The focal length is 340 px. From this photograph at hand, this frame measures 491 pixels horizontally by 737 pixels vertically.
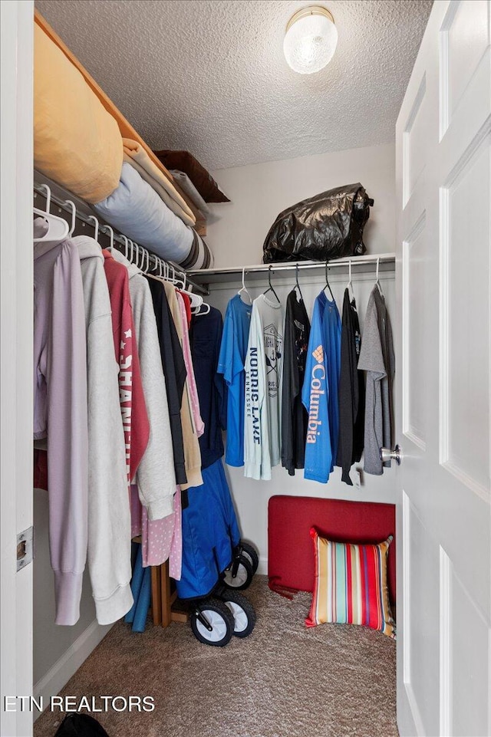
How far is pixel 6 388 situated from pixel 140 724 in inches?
55.2

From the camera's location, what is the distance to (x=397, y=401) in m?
1.14

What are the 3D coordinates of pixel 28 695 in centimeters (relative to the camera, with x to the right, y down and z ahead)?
(-32, 49, 51)

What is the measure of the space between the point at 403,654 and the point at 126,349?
125 cm

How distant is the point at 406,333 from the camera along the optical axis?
104cm

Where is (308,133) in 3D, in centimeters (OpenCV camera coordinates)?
(32, -120, 174)

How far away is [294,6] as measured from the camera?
3.59 feet

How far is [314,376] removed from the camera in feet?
5.08

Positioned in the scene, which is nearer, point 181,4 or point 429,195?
point 429,195

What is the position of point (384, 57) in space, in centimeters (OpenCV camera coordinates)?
(52, -117, 129)

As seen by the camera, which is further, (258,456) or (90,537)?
(258,456)

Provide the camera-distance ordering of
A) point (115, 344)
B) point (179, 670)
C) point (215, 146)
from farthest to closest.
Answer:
point (215, 146) > point (179, 670) > point (115, 344)

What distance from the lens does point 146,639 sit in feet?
5.07

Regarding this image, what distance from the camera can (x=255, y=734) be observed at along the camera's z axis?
1.15 m

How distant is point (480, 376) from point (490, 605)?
0.36 m

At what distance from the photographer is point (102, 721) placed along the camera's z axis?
3.95ft

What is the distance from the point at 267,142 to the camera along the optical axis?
5.92 ft

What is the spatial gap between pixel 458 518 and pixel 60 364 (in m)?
0.88

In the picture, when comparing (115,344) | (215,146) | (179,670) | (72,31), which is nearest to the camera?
(115,344)

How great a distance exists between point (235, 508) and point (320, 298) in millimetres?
1349

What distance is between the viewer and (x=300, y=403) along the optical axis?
1.65m

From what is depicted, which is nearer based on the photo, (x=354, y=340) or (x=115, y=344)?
(x=115, y=344)

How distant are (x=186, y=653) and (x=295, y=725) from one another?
0.52 metres
